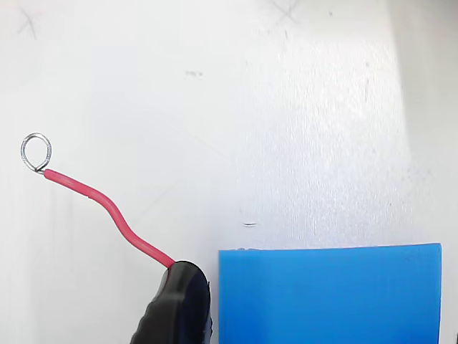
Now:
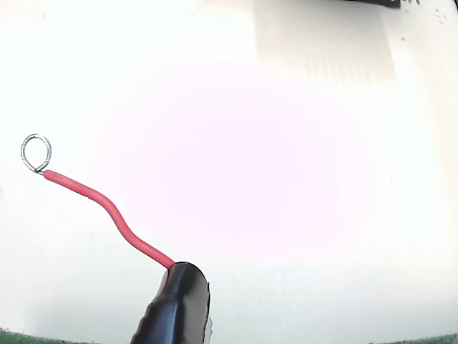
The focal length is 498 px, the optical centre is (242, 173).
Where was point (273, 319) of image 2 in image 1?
out of view
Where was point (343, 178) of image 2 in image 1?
out of view
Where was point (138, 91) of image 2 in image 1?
[206, 158]
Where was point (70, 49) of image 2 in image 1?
[71, 69]
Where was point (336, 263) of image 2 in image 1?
out of view
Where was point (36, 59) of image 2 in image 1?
[15, 92]
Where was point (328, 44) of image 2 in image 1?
out of view
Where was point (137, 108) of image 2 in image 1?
[208, 195]
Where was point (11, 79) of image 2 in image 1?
out of view
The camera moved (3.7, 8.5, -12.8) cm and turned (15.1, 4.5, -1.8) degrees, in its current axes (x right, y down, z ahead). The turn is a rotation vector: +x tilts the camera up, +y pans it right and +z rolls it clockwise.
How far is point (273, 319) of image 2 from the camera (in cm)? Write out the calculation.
In image 1: out of view, so can't triangulate
Depth ≈ 23.3 cm
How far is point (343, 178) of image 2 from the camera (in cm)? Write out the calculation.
In image 1: out of view, so can't triangulate
Depth ≈ 27.0 cm
